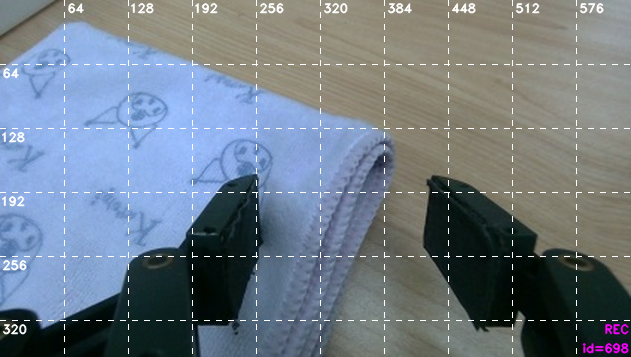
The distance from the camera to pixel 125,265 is 4 inches.
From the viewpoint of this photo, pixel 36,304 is 4 inches away.
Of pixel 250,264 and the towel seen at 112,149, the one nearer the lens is pixel 250,264.
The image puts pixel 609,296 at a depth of 2 inches.
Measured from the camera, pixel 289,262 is 4 inches away.
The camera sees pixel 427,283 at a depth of 5 inches.
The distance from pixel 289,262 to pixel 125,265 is 2 inches.
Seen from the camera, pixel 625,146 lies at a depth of 6 inches.
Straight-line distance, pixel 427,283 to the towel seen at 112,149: 5 inches.
